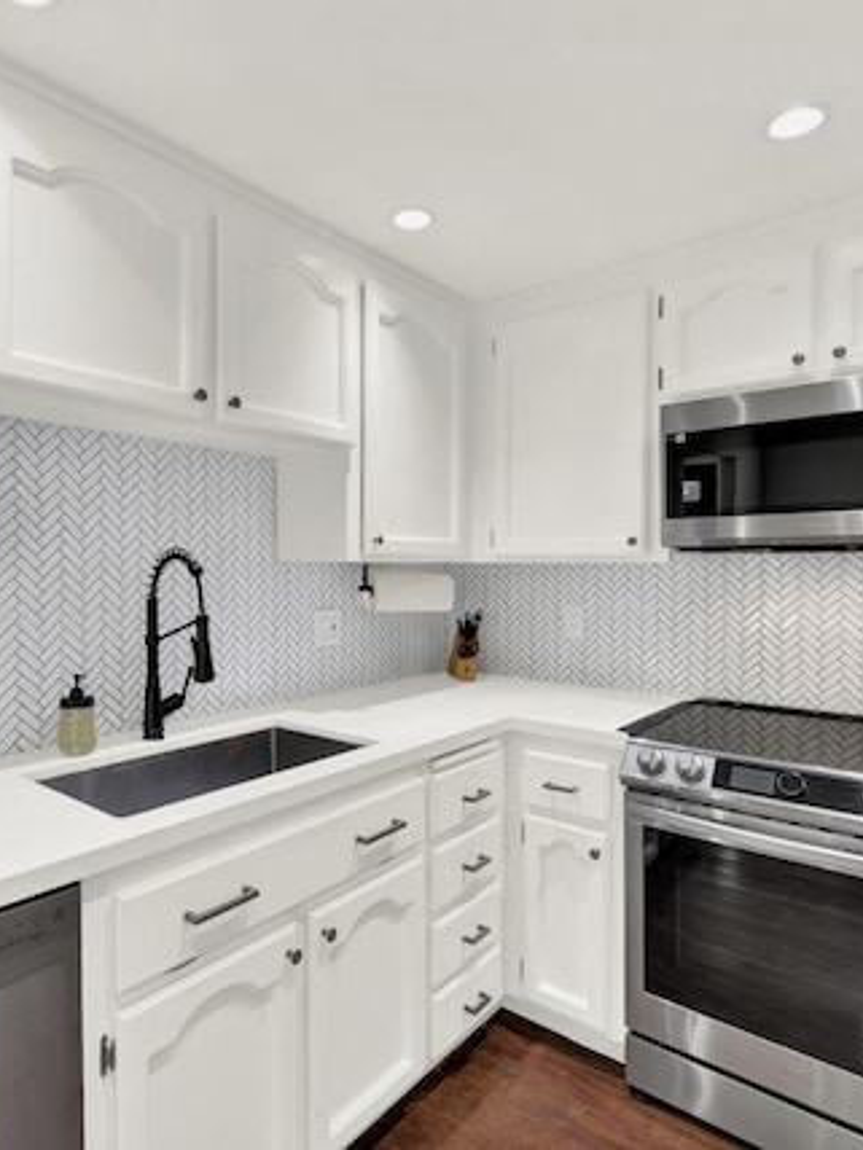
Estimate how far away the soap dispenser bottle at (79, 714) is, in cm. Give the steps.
Edge pixels: (77, 672), (76, 755)
Physical span: about 18.4 cm
Apparent span = sqrt((77 - 76)^2 + (755 - 672)^2) = 83 px
Focal length: about 740 px
Depth = focal length * physical span / apparent span = 740 * 18.4 / 83 = 164.0 cm
